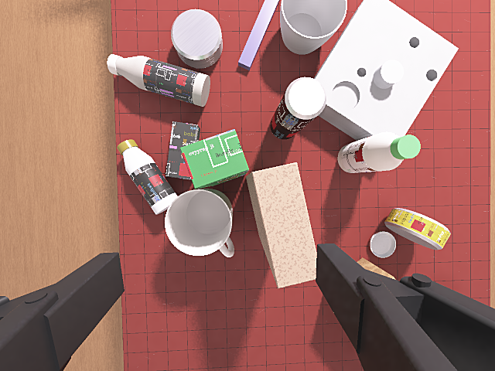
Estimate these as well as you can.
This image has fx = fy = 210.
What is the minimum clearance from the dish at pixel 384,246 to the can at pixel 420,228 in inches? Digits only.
0.3
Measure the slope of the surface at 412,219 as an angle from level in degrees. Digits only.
52
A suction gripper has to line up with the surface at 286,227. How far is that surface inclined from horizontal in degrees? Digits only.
0
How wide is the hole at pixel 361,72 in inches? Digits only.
0.6
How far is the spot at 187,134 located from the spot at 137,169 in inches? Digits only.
3.9
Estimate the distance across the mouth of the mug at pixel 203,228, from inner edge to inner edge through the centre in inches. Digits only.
3.4
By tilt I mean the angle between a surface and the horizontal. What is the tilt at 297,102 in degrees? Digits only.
0
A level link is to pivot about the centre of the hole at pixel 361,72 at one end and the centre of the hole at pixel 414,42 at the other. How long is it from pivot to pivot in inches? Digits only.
4.1
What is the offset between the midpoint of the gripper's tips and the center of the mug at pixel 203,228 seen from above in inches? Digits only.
2.0
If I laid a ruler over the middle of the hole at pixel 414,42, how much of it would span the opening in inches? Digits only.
0.7
